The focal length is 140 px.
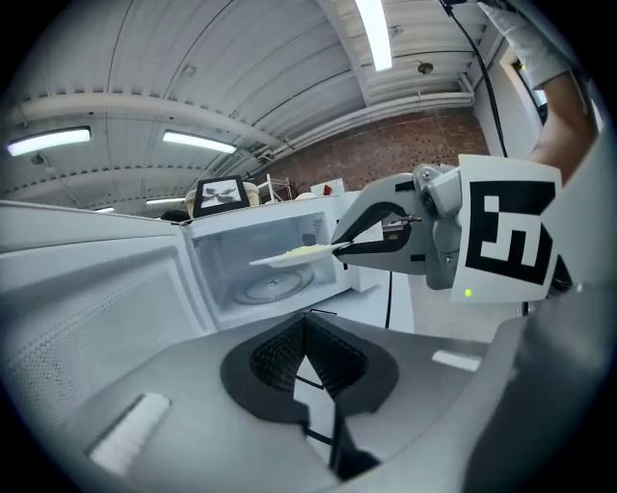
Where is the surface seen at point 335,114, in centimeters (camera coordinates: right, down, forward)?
(51.7, -231.1, 208.4)

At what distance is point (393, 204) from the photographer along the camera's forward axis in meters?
0.12

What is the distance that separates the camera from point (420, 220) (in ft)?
0.33

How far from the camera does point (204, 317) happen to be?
0.21 metres

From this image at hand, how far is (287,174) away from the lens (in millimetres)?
2998

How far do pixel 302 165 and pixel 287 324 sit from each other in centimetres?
317.9

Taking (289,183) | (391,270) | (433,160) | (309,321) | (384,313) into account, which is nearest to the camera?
(309,321)

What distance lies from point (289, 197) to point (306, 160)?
0.85 m

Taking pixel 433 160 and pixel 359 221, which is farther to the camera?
pixel 433 160

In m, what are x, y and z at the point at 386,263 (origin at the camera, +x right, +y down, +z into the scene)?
(0.079, 0.020, 0.133)

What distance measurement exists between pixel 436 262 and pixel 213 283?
1.377 ft

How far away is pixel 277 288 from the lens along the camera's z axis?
14.61 inches

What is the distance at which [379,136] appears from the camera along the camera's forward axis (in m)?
2.02

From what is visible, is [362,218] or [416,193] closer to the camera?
[416,193]

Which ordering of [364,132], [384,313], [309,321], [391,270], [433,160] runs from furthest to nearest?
[364,132] → [433,160] → [384,313] → [391,270] → [309,321]

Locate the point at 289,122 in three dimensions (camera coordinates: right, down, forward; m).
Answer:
(-0.291, -2.151, 2.166)

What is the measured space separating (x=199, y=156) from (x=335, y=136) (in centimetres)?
277.0

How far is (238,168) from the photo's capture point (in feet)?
10.04

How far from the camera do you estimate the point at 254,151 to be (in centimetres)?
276.0

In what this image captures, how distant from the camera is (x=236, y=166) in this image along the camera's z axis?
2.90 metres

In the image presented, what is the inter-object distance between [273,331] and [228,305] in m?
0.31

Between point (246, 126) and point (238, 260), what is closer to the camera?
point (238, 260)

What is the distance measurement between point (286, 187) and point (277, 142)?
93.9cm
